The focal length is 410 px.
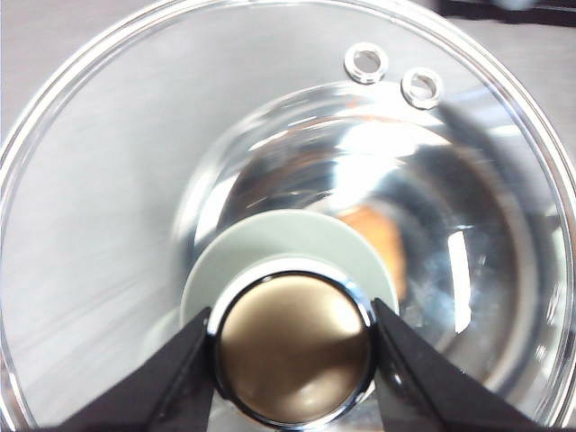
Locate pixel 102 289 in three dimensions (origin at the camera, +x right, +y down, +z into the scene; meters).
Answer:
(-0.187, 0.070, 0.389)

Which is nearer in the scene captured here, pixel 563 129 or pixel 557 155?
pixel 557 155

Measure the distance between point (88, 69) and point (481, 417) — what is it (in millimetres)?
161

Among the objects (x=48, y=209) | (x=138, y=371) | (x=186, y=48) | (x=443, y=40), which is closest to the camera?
(x=138, y=371)

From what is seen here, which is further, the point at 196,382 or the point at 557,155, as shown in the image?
the point at 557,155

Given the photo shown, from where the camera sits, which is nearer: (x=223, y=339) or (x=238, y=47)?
(x=223, y=339)

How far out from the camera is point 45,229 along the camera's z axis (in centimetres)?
39.8

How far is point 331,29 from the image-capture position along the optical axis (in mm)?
432

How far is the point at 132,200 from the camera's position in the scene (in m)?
0.403

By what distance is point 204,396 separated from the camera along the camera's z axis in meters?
0.097

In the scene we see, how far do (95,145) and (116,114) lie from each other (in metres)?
0.037

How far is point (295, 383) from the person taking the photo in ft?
0.335

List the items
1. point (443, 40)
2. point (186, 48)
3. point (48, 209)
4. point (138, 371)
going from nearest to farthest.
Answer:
point (138, 371)
point (443, 40)
point (48, 209)
point (186, 48)

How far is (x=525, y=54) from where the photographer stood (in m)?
0.428

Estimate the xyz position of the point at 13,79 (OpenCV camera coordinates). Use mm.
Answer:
(-297, -141, 424)

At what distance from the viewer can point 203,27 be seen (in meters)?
0.433

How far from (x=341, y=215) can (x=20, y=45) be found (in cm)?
39.2

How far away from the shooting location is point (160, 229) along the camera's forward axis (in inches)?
15.68

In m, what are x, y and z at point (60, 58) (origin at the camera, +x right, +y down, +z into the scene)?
(-0.249, -0.163, 0.428)

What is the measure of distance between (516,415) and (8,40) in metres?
0.547

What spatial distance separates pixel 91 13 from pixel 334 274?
0.464 meters

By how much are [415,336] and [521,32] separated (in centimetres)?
44.9

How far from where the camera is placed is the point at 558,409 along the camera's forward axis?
0.163 metres
